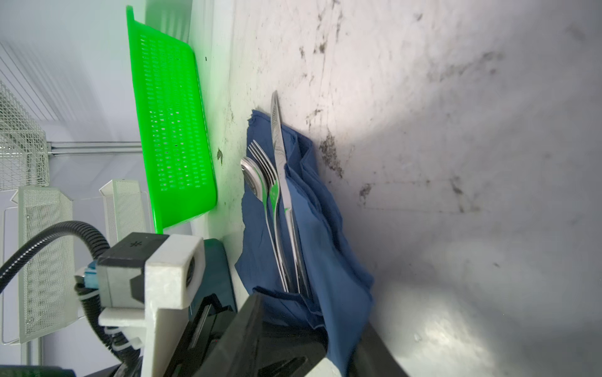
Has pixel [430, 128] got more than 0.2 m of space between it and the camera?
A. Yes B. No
B
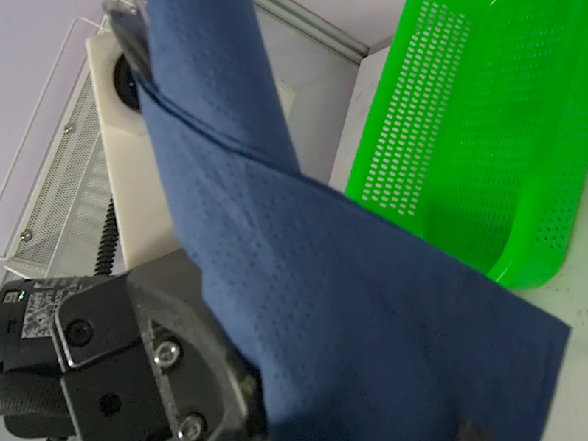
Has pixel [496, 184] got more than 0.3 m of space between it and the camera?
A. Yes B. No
A
